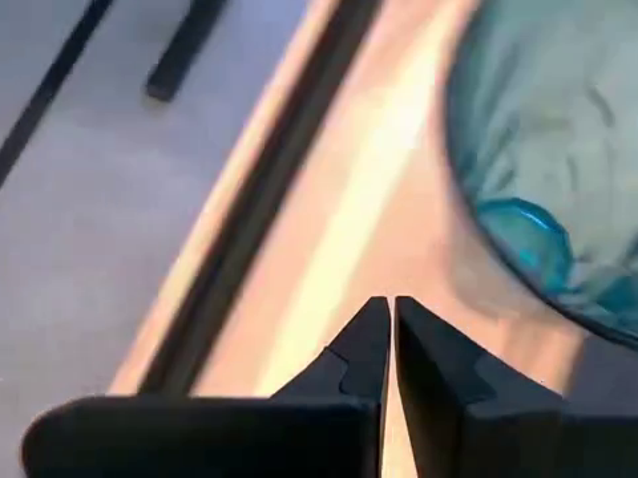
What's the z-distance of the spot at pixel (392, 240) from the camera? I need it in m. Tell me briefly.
Relative to the camera, the spot at pixel (392, 240) sits at a depth of 0.230 meters.
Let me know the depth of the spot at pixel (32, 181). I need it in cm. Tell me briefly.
Looking through the camera, the spot at pixel (32, 181) is about 121.7 centimeters away.
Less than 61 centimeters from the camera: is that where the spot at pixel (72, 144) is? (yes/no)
no
